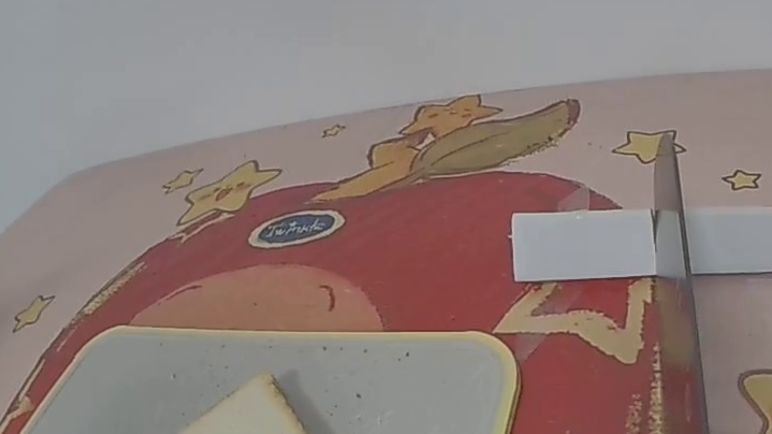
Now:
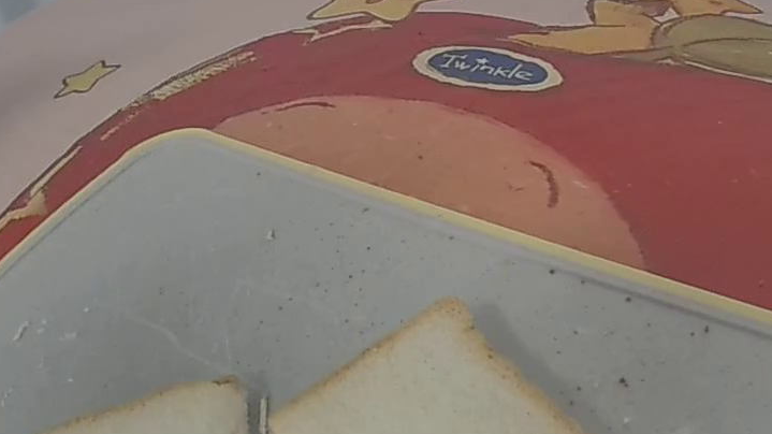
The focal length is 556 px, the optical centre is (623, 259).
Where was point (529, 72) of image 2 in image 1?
[324, 222]
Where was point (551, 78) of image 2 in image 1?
[337, 223]
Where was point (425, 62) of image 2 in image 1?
[257, 237]
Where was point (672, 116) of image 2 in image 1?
[413, 223]
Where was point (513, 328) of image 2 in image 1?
[303, 385]
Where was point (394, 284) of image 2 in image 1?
[241, 381]
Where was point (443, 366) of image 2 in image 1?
[257, 411]
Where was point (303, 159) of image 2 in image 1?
[186, 326]
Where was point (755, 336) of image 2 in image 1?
[437, 349]
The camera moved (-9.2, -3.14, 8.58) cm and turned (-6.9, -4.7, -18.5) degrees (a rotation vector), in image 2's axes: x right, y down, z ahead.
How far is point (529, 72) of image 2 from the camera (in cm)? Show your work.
In image 1: (324, 222)
Lens distortion: too large to triangulate
Depth by eye ≈ 22.7 cm
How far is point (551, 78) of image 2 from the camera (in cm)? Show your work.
In image 1: (337, 223)
Lens distortion: too large to triangulate
Depth by eye ≈ 22.3 cm
